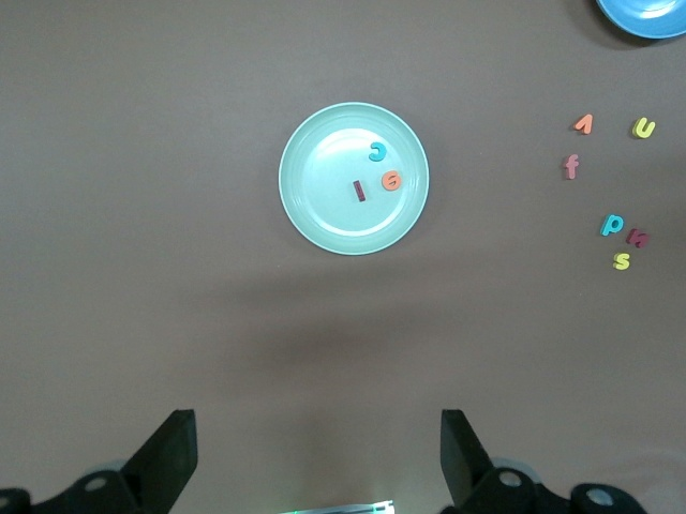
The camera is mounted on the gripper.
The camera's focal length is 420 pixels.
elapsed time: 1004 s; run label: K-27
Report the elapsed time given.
1004 s

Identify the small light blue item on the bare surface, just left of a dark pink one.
A letter P

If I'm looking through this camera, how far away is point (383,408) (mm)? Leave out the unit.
643

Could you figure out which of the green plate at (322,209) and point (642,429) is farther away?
point (642,429)

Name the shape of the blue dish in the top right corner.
Round

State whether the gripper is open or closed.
Open

